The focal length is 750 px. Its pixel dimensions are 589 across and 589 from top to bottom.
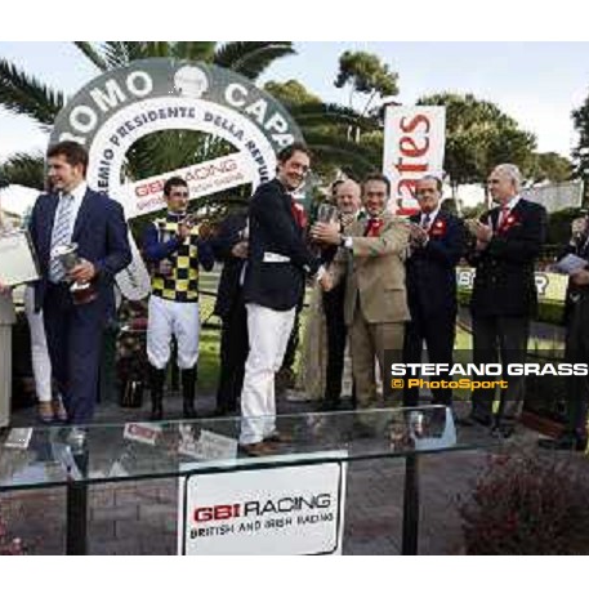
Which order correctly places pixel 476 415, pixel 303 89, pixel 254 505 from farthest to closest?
1. pixel 303 89
2. pixel 476 415
3. pixel 254 505

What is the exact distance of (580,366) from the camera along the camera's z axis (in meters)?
3.72

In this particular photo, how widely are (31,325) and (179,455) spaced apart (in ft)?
7.39

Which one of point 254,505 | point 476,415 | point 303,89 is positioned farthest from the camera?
point 303,89

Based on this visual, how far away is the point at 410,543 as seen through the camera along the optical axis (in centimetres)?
304

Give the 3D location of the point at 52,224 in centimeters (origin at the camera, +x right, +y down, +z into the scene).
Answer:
(-120, -35, 374)

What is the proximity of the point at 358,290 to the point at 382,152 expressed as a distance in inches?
42.2

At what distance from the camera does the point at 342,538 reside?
3.07 meters

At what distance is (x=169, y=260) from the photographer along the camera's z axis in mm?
4757

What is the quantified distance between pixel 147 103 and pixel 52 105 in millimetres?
719

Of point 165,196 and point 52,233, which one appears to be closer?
point 52,233

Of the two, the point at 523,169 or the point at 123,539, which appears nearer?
the point at 123,539

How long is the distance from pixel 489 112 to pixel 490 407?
1.49 m

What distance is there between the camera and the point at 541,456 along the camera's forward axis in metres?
3.54

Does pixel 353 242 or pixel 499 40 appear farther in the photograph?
pixel 353 242

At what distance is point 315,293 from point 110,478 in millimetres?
2874

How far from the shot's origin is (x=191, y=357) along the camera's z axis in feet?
15.9

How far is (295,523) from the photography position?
9.54 ft

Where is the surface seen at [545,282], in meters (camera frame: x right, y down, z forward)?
(1.39, -0.06, 4.12)

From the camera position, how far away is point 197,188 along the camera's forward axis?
4878 millimetres

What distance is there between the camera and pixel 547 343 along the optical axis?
3.85 m

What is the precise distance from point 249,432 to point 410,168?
2.04m

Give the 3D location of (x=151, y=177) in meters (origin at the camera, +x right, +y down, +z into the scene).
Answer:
(-0.93, -0.76, 4.91)
